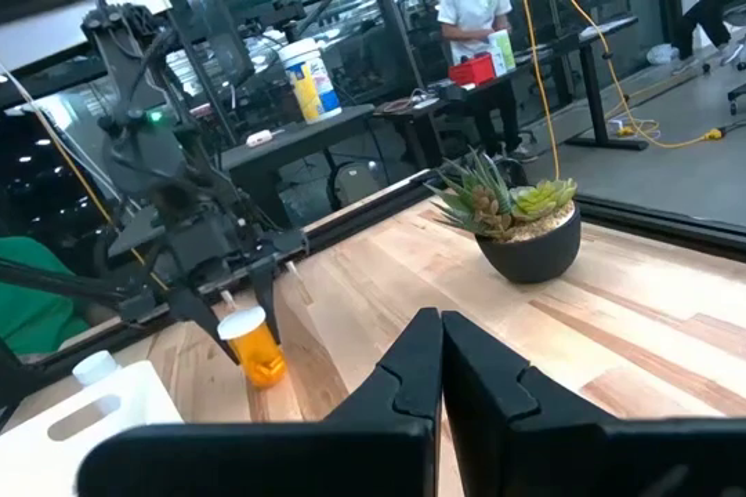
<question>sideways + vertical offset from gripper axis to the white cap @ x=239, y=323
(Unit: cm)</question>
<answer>16.4 to the left and 15.7 down</answer>
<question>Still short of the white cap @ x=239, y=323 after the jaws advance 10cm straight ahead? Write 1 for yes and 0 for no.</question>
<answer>1</answer>
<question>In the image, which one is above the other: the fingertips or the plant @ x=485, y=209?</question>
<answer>the plant @ x=485, y=209</answer>
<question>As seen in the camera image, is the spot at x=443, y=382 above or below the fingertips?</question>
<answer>below</answer>
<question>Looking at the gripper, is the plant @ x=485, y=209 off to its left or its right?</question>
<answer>right</answer>
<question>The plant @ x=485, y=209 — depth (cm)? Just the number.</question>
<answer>41.3</answer>
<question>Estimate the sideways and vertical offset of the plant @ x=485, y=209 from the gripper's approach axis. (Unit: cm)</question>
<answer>6.6 to the right and 5.4 down</answer>
